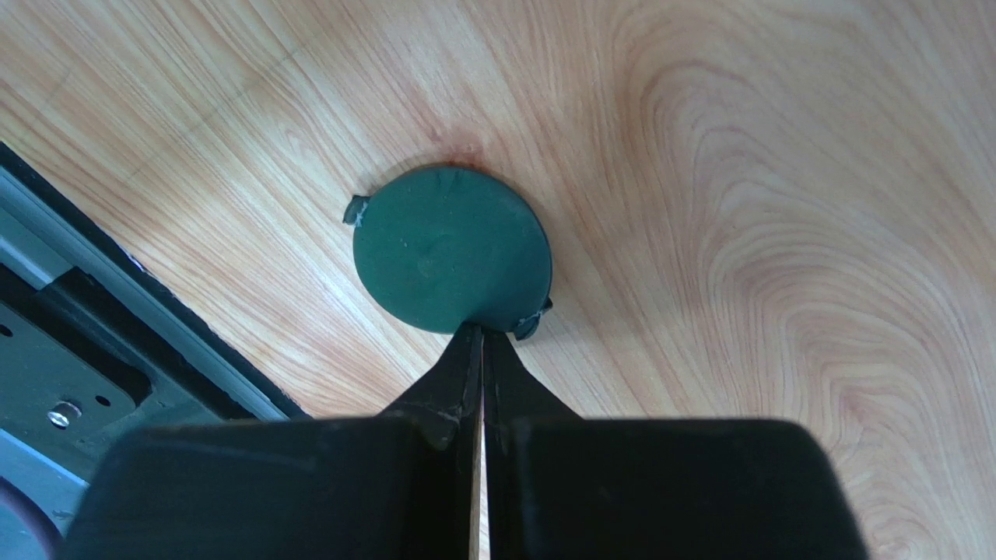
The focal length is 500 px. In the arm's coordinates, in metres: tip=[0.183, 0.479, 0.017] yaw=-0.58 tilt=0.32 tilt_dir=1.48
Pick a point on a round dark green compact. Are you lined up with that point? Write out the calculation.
Round dark green compact: at (450, 246)
Going straight down, the gripper lands at: (489, 333)
Error right in the image ≈ -0.008 m
Error up in the image ≈ 0.033 m
Image right, in the arm's axes = (cos(yaw), sin(yaw)) = (cos(-0.58), sin(-0.58)) = (0.836, -0.548)
Image up, in the arm's axes = (-sin(yaw), cos(yaw)) = (0.548, 0.836)
Move = error right * image right + error up * image up = -0.008 * (0.836, -0.548) + 0.033 * (0.548, 0.836) = (0.011, 0.032) m
Goal = tip + move = (0.183, 0.479) + (0.011, 0.032) = (0.194, 0.511) m
Length of the move = sqrt(0.011^2 + 0.032^2) = 0.034 m
Lined up (within 0.02 m)? 0.034 >= 0.02, so no
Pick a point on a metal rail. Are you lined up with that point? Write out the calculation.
Metal rail: at (71, 351)
Going straight down, the gripper lands at: (489, 333)
Error right in the image ≈ -0.153 m
Error up in the image ≈ -0.022 m
Image right, in the arm's axes = (cos(yaw), sin(yaw)) = (cos(-0.58), sin(-0.58)) = (0.836, -0.548)
Image up, in the arm's axes = (-sin(yaw), cos(yaw)) = (0.548, 0.836)
Move = error right * image right + error up * image up = -0.153 * (0.836, -0.548) + (-0.022) * (0.548, 0.836) = (-0.140, 0.065) m
Goal = tip + move = (0.183, 0.479) + (-0.140, 0.065) = (0.043, 0.544) m
Length of the move = sqrt((-0.140)^2 + 0.065^2) = 0.154 m
Lined up (within 0.02 m)? 0.154 >= 0.02, so no
